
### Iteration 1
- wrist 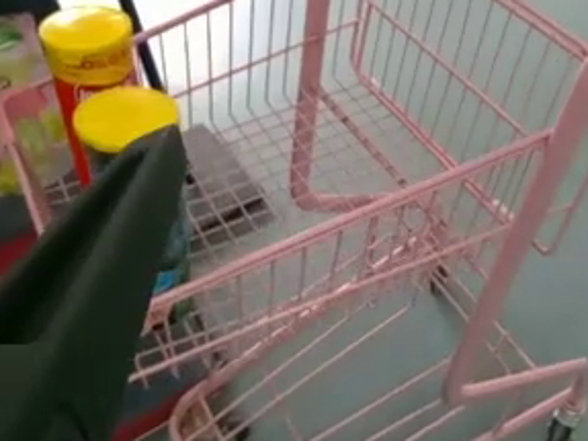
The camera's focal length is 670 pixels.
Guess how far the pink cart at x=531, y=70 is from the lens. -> 1.627 m

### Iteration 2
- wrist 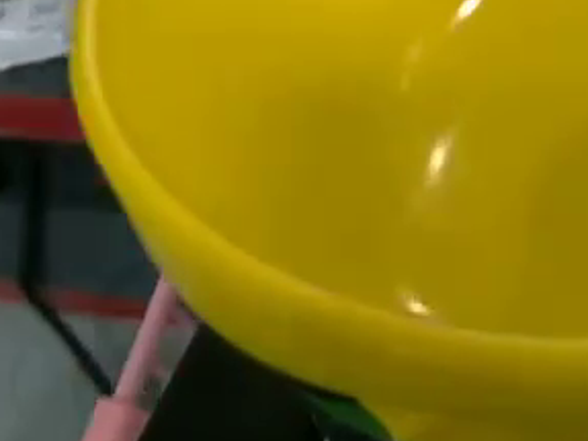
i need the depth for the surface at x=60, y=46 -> 0.617 m

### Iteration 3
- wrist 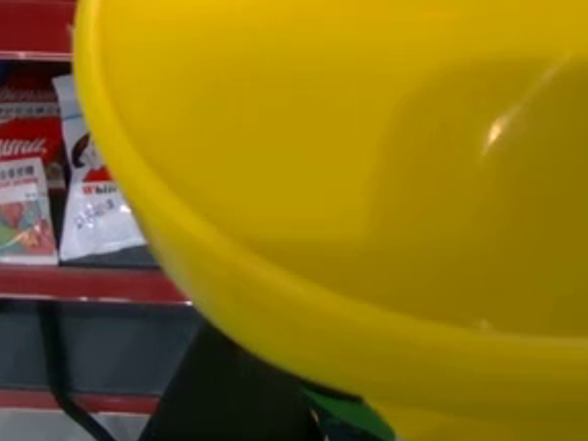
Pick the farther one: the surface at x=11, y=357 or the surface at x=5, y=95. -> the surface at x=11, y=357
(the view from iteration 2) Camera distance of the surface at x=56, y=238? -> 1.038 m
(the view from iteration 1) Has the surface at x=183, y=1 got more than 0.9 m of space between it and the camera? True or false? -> true

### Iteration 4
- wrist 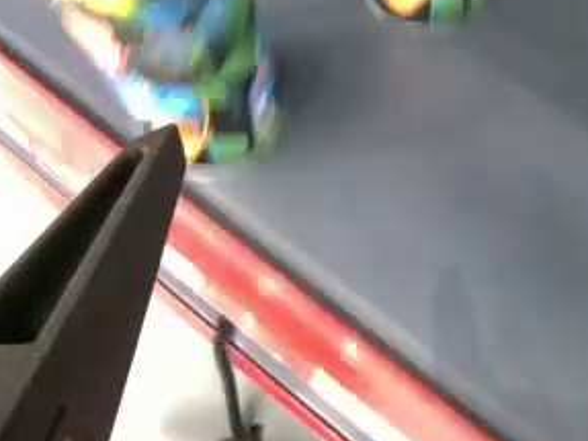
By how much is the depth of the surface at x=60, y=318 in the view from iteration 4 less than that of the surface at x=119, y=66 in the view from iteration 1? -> 0.458 m

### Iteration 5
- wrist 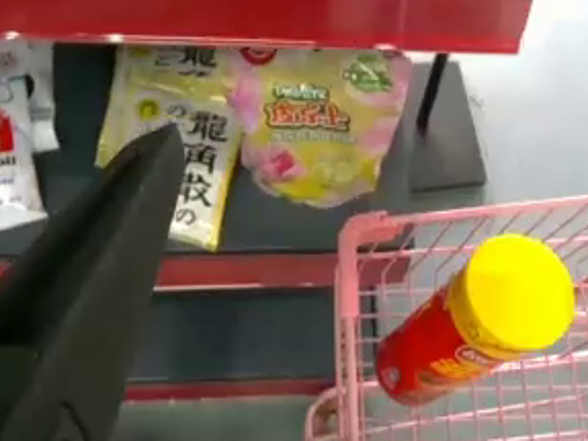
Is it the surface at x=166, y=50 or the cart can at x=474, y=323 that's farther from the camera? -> the surface at x=166, y=50
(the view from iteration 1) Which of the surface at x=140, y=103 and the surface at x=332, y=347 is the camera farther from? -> the surface at x=332, y=347

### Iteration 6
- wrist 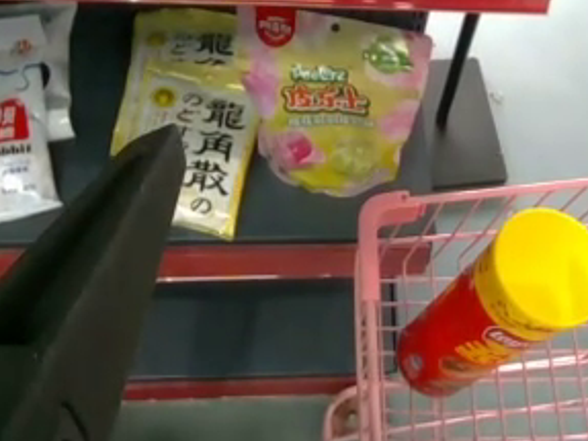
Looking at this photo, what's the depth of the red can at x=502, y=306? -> 0.349 m
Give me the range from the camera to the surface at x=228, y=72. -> 0.713 m
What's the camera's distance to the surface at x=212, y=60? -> 0.720 m
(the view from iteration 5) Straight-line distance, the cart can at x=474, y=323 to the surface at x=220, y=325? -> 0.706 m
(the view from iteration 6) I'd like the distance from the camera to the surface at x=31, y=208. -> 0.675 m
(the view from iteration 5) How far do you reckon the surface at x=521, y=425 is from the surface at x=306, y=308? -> 0.406 m
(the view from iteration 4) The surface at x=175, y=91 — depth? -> 0.231 m
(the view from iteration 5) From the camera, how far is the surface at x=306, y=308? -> 1.039 m
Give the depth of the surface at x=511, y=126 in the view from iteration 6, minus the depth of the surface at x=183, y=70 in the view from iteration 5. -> 0.609 m
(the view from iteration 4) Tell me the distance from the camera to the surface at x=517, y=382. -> 0.247 m
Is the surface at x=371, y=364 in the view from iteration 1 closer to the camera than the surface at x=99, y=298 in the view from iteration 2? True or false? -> false
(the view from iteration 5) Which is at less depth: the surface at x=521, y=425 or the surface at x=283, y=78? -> the surface at x=283, y=78
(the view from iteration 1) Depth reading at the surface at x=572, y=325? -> 1.184 m
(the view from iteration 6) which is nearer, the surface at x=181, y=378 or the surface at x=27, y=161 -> the surface at x=27, y=161
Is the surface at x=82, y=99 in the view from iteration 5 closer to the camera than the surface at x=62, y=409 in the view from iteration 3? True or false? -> true
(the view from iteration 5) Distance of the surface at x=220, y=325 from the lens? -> 1.036 m
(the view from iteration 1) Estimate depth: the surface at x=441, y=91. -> 1.630 m
